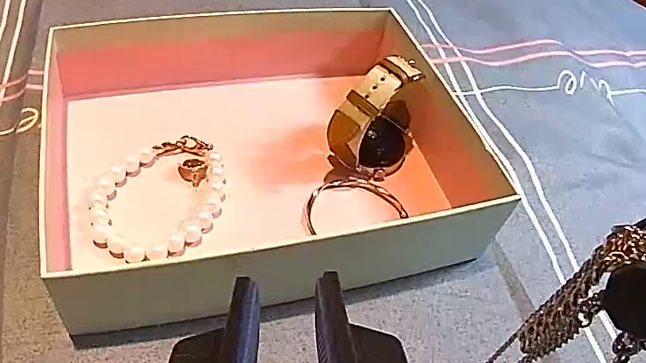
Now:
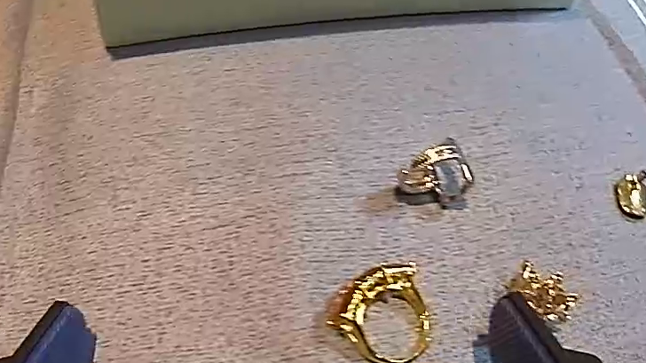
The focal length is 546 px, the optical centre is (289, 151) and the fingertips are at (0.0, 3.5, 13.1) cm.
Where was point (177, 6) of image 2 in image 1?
[126, 315]
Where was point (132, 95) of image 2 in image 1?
out of view
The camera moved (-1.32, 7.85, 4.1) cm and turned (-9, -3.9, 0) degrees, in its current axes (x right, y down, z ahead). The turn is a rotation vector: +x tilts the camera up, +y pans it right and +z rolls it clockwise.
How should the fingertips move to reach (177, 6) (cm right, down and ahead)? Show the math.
In image 1: (126, 315)
Lens distortion: too large to triangulate
Depth by eye ≈ 17.1 cm
Right of the camera ≈ -3.6 cm
Down from the camera ≈ -4.7 cm
From the fingertips = (right, down, depth) − fingertips = (-3.6, -4.7, 17.1) − (0.0, 3.5, 13.1) = (-3.6, -8.2, 4.0) cm
Between the fingers? no
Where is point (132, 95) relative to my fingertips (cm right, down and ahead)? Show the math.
In image 1: out of view, so can't triangulate
Depth by eye ≈ 16.5 cm
Right of the camera ≈ -4.9 cm
Down from the camera ≈ -1.7 cm
From the fingertips = (right, down, depth) − fingertips = (-4.9, -1.7, 16.5) − (0.0, 3.5, 13.1) = (-4.9, -5.2, 3.4) cm
Between the fingers? no
